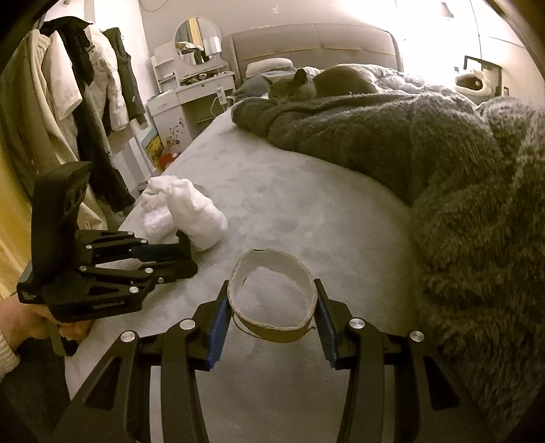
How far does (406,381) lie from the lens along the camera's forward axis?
46mm

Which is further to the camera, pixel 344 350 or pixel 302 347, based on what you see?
pixel 302 347

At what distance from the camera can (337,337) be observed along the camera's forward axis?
2.70 inches

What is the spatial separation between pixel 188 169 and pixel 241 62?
151.5cm

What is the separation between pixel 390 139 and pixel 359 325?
191mm

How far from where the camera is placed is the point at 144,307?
15.7cm

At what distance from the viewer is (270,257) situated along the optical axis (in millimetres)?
126

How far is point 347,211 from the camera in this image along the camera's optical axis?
0.202m

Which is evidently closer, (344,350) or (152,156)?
(344,350)

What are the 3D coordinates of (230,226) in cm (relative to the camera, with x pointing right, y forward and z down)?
(-4.5, 22.2, -0.4)

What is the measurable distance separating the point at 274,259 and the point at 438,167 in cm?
12.6

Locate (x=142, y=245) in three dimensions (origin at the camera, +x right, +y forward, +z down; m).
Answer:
(-0.130, 0.181, 0.016)

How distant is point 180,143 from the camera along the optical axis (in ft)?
5.297

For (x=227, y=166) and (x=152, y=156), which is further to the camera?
(x=152, y=156)

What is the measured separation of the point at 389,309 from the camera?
120mm

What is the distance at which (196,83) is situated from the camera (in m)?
1.278

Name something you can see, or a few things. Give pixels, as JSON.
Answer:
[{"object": "padded beige headboard", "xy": [316, 44]}, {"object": "round mirror", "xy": [196, 41]}, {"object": "squashed brown cardboard ring", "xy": [272, 296]}]

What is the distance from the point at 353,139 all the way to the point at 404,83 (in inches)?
49.00
